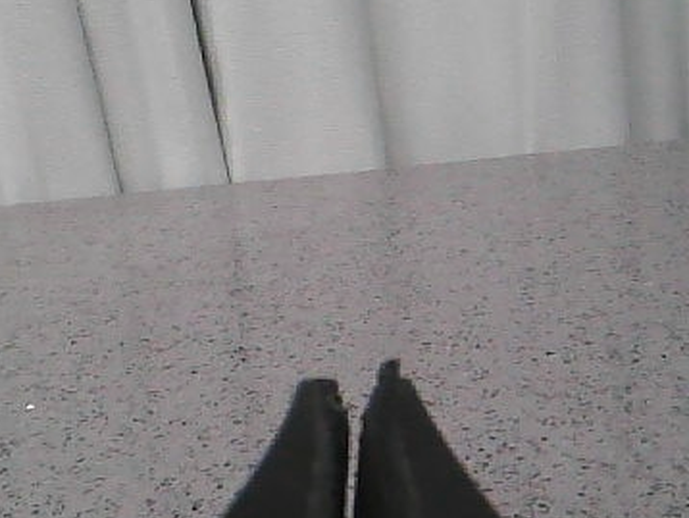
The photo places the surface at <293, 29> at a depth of 59.2cm.
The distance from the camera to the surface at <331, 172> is 62.7cm.
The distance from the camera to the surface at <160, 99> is 61.0cm.
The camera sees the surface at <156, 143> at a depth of 62.4cm.
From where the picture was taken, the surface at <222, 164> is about 63.0cm away.
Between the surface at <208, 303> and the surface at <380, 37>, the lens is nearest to the surface at <208, 303>.
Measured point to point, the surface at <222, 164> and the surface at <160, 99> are 5.9cm apart.
